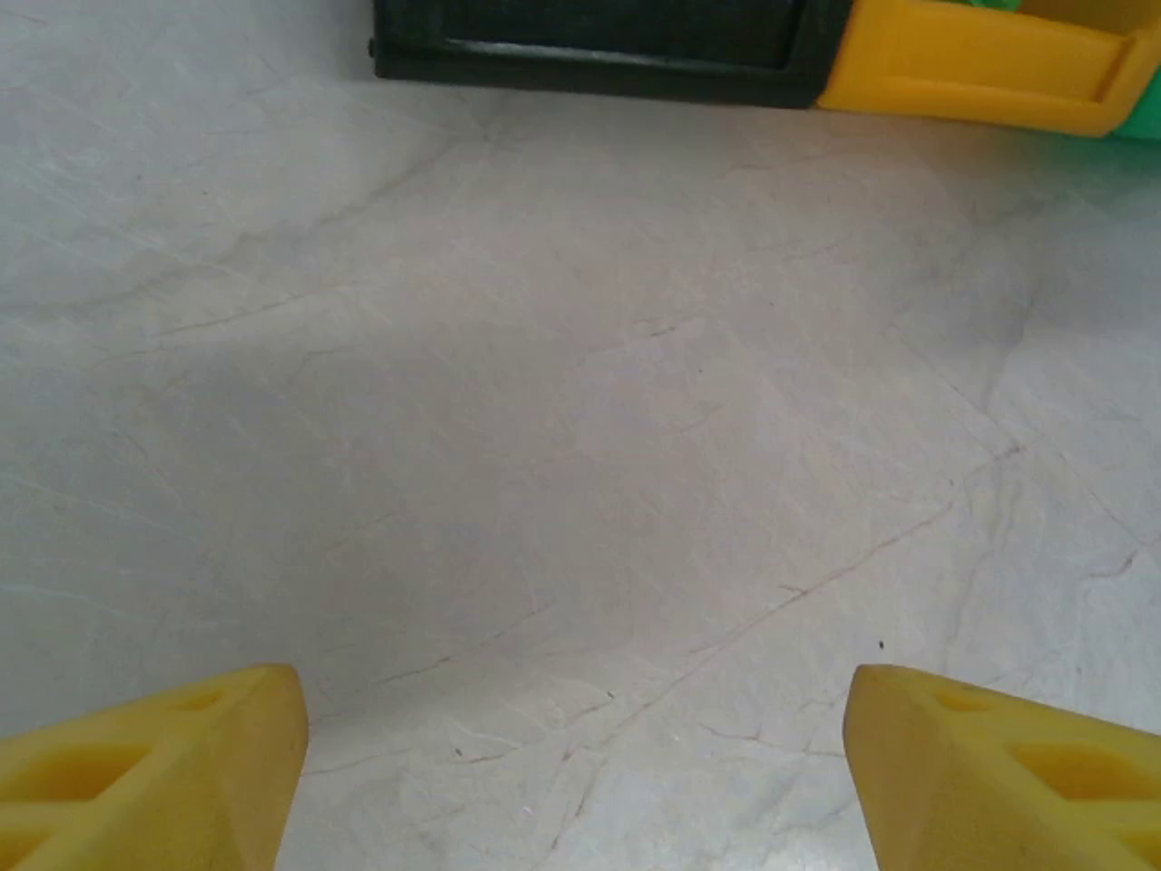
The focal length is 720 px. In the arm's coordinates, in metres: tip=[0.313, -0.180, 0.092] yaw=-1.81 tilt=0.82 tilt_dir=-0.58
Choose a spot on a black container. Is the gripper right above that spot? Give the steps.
Black container: at (764, 53)
Spot straight below the gripper: (467, 689)
Offset right in the image ~ 0.064 m
Offset up in the image ~ 0.156 m
Image right, in the arm's axes = (cos(yaw), sin(yaw)) = (cos(-1.81), sin(-1.81)) = (-0.237, -0.972)
Image up, in the arm's axes = (-sin(yaw), cos(yaw)) = (0.972, -0.237)
Move = offset right * image right + offset up * image up = 0.064 * (-0.237, -0.972) + 0.156 * (0.972, -0.237) = (0.136, -0.099) m
New position = tip + move = (0.313, -0.180) + (0.136, -0.099) = (0.449, -0.279) m
Distance to move = sqrt(0.136**2 + (-0.099)**2) = 0.168 m
Lined up (within 0.02 m)? 0.168 >= 0.02, so no
